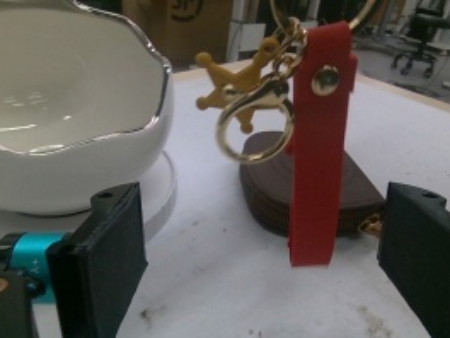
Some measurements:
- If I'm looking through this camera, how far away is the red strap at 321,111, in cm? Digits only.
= 11.7
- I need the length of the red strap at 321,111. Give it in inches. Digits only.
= 3.4
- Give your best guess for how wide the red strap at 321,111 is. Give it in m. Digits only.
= 0.017
